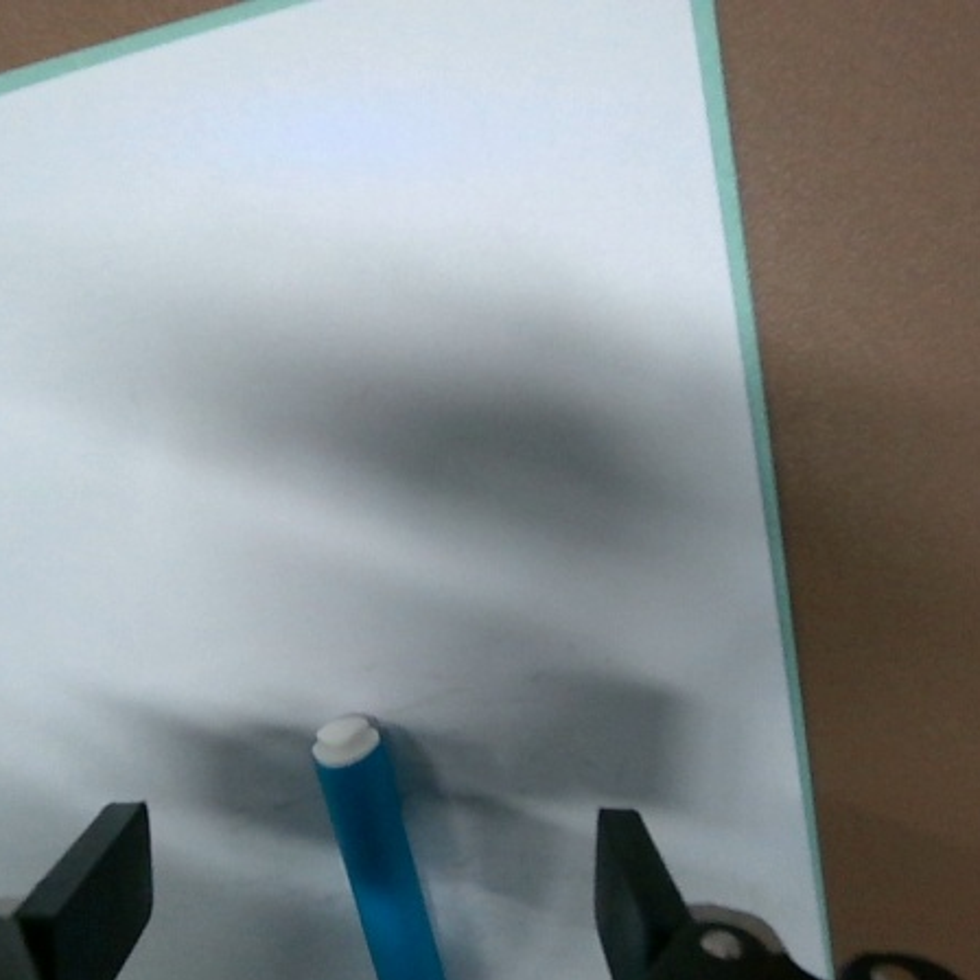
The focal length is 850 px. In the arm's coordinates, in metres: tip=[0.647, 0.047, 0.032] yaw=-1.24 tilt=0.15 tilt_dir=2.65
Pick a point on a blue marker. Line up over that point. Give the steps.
Blue marker: at (359, 797)
Where the gripper would land: (399, 772)
Offset right in the picture ≈ -0.009 m
Offset up in the picture ≈ -0.003 m
Picture right, in the arm's axes = (cos(yaw), sin(yaw)) = (cos(-1.24), sin(-1.24)) = (0.325, -0.946)
Picture up, in the arm's axes = (-sin(yaw), cos(yaw)) = (0.946, 0.325)
Move = offset right × picture right + offset up × picture up = -0.009 × (0.325, -0.946) + (-0.003) × (0.946, 0.325) = (-0.006, 0.008) m
New position = tip + move = (0.647, 0.047) + (-0.006, 0.008) = (0.641, 0.055) m
Length of the move = √((-0.006)² + 0.008²) = 0.010 m
Lined up before moving (within 0.02 m)? 0.010 < 0.02, so yes
